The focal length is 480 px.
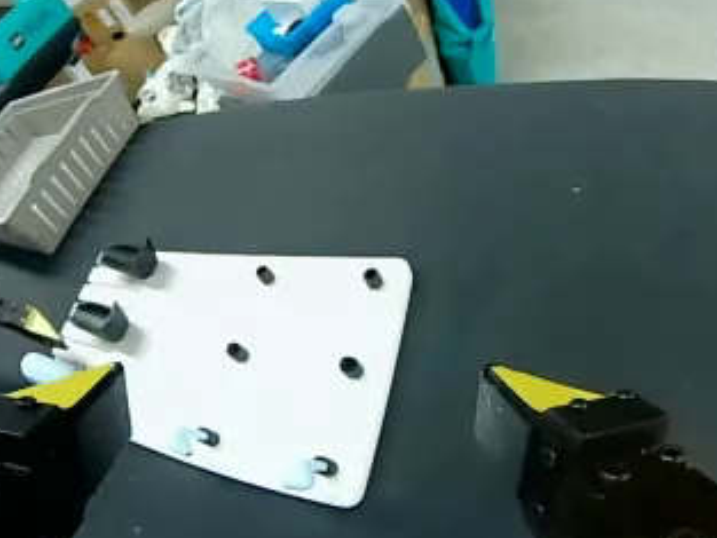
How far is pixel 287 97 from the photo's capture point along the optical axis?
0.650 metres

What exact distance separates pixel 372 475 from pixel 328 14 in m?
0.714

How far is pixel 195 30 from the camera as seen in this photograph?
1.009m

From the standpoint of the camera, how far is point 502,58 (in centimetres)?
156.5

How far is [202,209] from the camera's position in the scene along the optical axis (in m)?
0.421

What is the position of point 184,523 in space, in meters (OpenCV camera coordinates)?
(-0.104, 0.167, 0.264)

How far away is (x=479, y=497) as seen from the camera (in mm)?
229

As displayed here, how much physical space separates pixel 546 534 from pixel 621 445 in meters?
0.021

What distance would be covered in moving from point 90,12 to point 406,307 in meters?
2.941

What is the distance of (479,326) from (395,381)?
5.9 centimetres

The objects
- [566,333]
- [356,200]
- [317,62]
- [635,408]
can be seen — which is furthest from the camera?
[317,62]

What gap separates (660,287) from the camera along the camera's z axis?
0.252 meters

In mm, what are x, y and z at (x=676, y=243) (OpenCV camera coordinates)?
(204, -8, 261)

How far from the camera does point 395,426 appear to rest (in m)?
0.266

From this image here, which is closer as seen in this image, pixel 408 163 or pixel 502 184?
pixel 502 184

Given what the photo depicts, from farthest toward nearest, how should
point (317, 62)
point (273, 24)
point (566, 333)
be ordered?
point (273, 24) → point (317, 62) → point (566, 333)

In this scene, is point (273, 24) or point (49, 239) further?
point (273, 24)

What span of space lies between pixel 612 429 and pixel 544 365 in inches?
7.71

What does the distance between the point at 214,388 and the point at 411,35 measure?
71.9 centimetres

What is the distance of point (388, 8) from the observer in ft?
2.370

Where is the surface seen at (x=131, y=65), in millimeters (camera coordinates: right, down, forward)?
(-886, -787, 1621)

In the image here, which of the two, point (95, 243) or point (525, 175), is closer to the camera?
point (525, 175)

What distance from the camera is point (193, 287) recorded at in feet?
1.177
